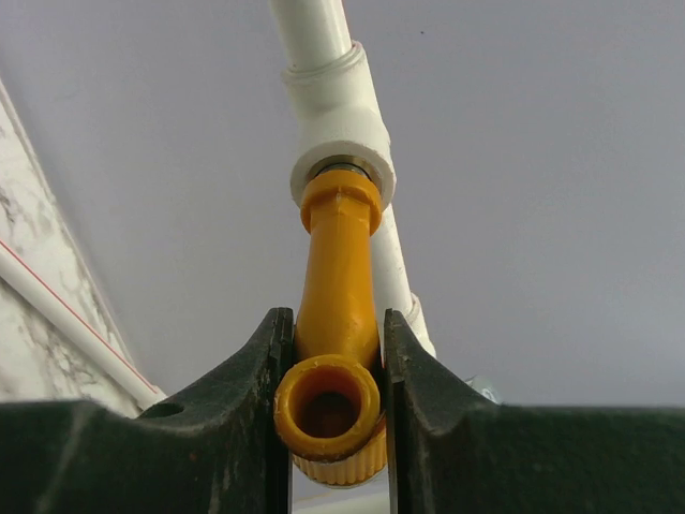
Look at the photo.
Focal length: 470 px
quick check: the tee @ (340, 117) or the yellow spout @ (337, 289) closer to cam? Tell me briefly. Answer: It looks like the yellow spout is nearer.
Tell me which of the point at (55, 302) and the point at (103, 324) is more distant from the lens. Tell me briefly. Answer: The farther one is the point at (103, 324).
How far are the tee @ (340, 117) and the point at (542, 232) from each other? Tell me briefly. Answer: approx 51.5 centimeters
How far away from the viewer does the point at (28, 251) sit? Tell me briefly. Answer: Looks like 52.9 centimeters.
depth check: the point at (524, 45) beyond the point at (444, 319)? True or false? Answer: false
